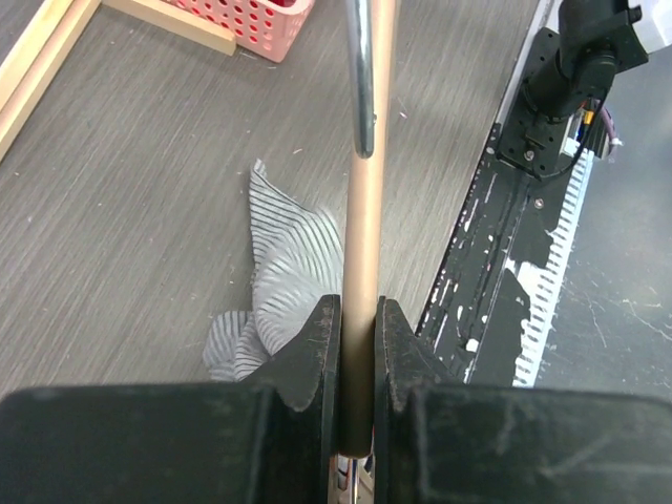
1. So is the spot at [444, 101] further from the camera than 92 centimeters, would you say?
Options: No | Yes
No
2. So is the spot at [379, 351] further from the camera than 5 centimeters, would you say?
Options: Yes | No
Yes
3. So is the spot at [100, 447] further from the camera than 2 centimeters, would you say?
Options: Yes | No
Yes
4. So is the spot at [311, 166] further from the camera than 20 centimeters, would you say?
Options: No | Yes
Yes
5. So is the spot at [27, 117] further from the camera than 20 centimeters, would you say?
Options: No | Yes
Yes
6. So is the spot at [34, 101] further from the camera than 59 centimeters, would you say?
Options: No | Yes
No
